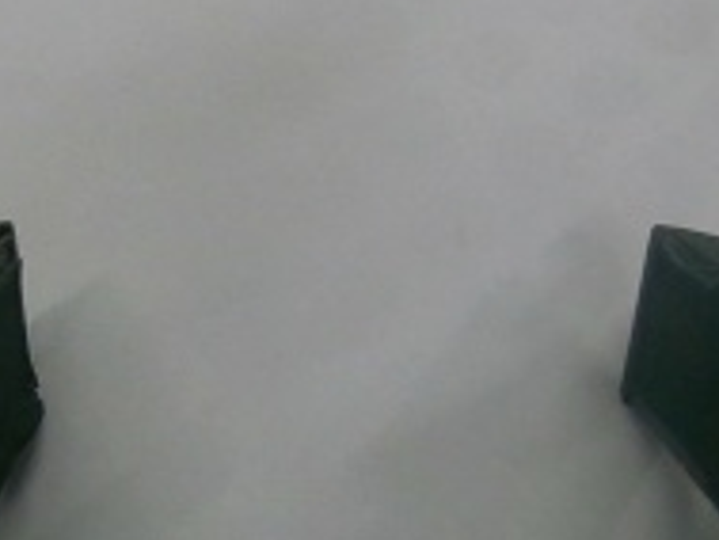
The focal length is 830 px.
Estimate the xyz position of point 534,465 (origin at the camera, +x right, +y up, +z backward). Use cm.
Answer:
(2.1, -2.4, -10.5)

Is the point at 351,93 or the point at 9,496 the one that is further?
the point at 351,93

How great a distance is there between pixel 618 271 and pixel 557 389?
2.0cm

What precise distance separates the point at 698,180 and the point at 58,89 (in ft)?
0.31

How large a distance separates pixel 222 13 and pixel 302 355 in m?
0.06

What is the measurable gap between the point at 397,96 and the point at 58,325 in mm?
60

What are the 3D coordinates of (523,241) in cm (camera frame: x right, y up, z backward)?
(2.2, 0.4, -11.8)

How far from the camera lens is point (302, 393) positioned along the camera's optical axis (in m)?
0.10

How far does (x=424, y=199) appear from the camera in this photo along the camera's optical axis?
11.9 centimetres

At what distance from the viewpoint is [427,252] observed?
0.12 m

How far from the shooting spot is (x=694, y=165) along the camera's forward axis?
12.7 centimetres

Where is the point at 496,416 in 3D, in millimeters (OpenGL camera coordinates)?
(17, -19, -107)

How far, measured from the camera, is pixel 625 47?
0.14m

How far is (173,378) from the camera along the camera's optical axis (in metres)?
0.10

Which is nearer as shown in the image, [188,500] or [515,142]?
[188,500]

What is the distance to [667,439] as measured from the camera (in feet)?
0.31

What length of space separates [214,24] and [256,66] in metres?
0.01

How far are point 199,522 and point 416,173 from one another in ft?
0.19

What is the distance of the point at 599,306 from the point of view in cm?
11.5

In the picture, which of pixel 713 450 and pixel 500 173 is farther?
pixel 500 173

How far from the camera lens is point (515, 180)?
0.12 metres
